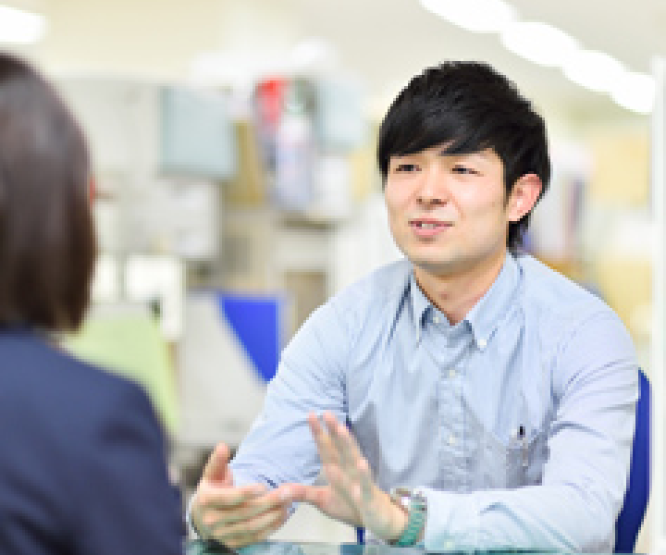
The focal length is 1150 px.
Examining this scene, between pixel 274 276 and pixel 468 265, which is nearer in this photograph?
pixel 468 265

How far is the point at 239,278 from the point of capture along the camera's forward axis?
3.83 metres

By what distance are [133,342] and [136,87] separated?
81 cm

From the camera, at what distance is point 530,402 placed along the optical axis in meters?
1.45

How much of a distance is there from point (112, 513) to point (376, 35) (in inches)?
311

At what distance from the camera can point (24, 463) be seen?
749 mm

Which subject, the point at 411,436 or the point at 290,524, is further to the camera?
the point at 411,436

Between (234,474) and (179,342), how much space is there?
2.11 m

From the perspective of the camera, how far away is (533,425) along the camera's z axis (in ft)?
4.78

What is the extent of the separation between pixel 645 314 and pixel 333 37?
4.26 m

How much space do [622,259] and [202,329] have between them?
2342mm

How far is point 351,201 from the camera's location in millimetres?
4109

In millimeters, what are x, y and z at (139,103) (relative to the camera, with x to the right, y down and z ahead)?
(-575, -517, 3412)

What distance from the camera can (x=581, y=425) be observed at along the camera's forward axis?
4.41 ft

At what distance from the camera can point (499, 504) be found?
1.24 meters

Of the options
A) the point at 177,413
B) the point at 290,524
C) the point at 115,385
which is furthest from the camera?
the point at 177,413

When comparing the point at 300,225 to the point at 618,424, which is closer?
the point at 618,424

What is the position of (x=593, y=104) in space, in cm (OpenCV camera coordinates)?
(263, -174, 1160)

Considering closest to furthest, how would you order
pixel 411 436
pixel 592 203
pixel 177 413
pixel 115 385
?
pixel 115 385
pixel 411 436
pixel 177 413
pixel 592 203

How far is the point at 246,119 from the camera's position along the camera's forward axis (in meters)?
3.71

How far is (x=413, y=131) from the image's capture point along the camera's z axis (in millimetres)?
1493

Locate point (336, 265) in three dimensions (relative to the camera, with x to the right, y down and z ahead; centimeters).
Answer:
(1, -4, 405)

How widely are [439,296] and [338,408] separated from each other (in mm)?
207
